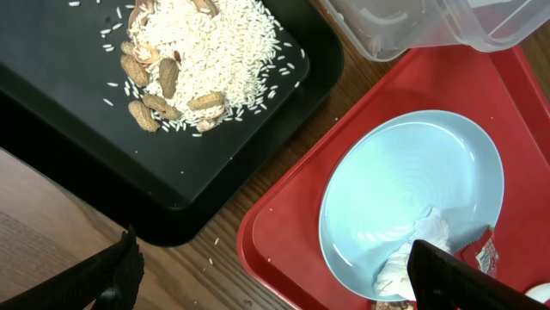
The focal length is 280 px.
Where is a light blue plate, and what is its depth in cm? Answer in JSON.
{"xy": [423, 164], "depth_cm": 25.9}
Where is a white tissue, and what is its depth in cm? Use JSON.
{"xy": [392, 284], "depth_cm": 25.6}
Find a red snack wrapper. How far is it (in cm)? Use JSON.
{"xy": [478, 254], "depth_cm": 25.9}
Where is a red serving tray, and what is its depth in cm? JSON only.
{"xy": [467, 82], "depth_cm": 25.2}
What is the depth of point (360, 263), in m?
0.271
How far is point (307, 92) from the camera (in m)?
0.209
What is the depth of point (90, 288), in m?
0.071
